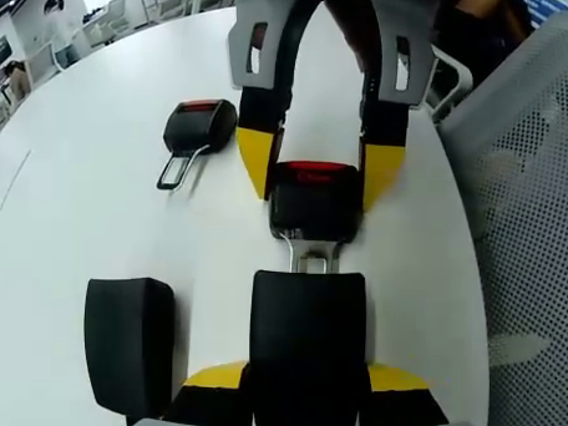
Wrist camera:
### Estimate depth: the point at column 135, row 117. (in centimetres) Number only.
24.3

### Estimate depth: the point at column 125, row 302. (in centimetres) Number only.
11.3

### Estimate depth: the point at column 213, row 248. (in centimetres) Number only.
15.9

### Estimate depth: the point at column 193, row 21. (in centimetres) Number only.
43.4

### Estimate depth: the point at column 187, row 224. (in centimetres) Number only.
16.9

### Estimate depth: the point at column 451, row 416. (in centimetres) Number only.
9.5

